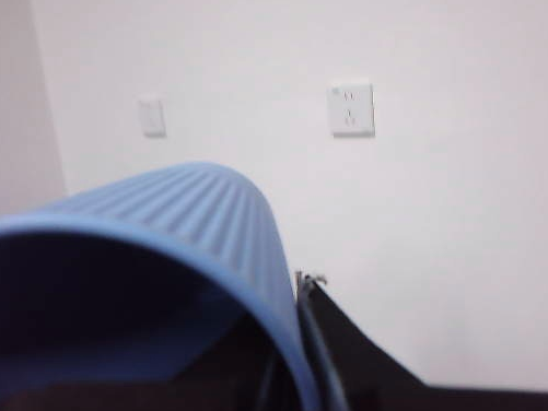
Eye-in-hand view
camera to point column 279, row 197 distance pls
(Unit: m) about 0.935 m
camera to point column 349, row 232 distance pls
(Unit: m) about 0.885 m
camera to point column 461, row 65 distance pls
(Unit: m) about 0.719 m
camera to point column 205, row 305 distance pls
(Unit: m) about 0.194 m
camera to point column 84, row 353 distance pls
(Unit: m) about 0.156 m
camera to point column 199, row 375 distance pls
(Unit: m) about 0.083 m
